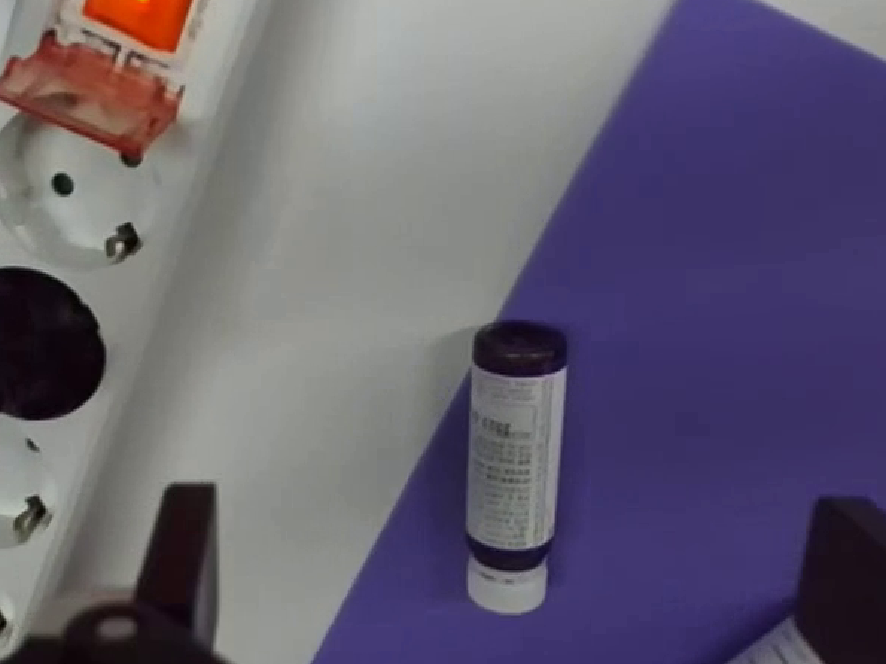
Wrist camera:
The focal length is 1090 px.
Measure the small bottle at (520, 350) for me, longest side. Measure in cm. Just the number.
8.1
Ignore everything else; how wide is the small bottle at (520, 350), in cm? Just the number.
2.3
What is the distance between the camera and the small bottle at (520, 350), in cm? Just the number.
27.2
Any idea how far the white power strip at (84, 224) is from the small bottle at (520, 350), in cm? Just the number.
11.2
